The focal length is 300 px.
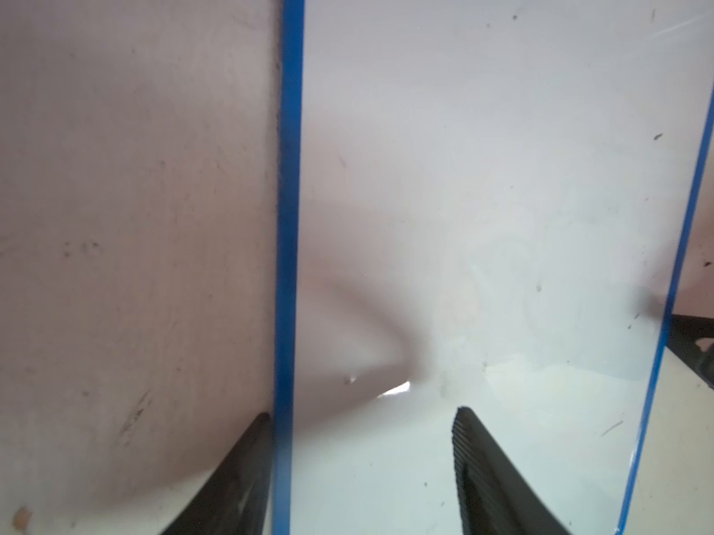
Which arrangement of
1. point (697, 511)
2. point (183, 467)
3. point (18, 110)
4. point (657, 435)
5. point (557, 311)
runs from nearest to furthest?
1. point (18, 110)
2. point (183, 467)
3. point (557, 311)
4. point (657, 435)
5. point (697, 511)

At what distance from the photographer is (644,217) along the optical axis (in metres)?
0.142

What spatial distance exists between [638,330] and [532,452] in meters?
0.082

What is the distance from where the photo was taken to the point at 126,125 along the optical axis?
7.0cm

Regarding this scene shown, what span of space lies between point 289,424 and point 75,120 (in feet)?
0.312

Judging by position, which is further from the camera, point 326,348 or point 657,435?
point 657,435

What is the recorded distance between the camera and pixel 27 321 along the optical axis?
0.227 ft

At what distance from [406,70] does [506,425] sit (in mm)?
137

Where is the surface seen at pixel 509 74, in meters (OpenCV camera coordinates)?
(0.052, -0.062, 0.102)

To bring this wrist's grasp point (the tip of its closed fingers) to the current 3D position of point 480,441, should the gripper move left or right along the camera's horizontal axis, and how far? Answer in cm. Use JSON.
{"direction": "right", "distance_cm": 3.3}

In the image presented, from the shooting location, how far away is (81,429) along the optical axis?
0.252 ft

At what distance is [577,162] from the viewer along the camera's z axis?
121 mm

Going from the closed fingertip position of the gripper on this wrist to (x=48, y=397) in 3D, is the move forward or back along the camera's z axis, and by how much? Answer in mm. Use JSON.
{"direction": "back", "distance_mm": 23}

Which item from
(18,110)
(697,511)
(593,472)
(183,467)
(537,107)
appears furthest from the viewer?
(697,511)

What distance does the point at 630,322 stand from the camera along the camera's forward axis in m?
0.153

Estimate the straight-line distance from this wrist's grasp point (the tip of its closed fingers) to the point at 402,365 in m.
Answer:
0.028

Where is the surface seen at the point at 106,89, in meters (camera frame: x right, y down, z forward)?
(-0.058, -0.038, 0.067)

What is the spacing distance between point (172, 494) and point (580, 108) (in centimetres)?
18.8

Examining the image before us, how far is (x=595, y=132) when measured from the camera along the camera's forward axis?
0.399 feet

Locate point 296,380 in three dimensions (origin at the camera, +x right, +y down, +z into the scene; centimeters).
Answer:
(-2.0, 3.4, 9.6)

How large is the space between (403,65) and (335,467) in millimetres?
127

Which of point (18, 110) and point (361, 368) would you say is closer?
point (18, 110)

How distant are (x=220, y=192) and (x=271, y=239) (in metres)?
0.018

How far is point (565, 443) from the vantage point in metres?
0.149

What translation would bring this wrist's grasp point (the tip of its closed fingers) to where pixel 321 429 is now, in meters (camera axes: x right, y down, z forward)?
(-0.011, 0.003, 0.007)

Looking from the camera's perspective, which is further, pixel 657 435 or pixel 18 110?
pixel 657 435

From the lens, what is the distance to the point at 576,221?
0.126 metres
